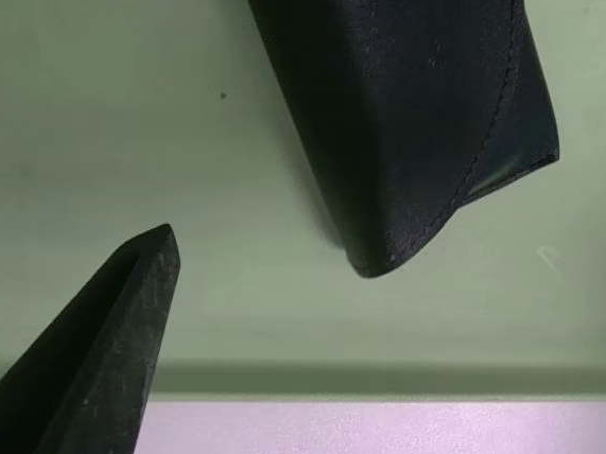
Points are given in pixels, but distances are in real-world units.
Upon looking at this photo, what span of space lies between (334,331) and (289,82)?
8.1cm

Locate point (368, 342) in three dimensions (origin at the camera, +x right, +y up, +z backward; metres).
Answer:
(0.021, -0.037, -0.215)

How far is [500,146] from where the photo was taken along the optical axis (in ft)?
0.584

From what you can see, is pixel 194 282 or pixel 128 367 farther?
pixel 194 282

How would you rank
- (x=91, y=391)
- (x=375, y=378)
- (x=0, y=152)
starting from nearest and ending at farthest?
(x=91, y=391) → (x=0, y=152) → (x=375, y=378)

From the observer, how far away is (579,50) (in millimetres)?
205

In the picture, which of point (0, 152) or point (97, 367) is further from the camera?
point (0, 152)

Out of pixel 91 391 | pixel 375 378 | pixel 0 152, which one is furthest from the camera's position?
pixel 375 378

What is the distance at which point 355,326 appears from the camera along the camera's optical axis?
0.213 metres

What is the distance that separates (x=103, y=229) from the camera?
0.651 ft

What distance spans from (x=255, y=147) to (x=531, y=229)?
0.298 feet

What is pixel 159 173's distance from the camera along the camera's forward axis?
7.78 inches

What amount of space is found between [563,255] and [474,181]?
2.48 inches

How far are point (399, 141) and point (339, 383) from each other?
0.088 meters

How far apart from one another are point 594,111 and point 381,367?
0.347 feet

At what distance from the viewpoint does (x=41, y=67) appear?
189 mm

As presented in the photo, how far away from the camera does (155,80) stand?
0.632ft

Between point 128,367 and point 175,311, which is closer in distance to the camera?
point 128,367

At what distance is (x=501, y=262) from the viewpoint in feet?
0.705

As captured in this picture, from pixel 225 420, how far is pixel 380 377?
0.051 m

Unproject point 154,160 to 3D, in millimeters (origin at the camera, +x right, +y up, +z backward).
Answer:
(-40, 18, -196)

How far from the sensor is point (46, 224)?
19.6 cm

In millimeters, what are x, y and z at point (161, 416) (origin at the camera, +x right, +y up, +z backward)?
(-43, -58, -213)
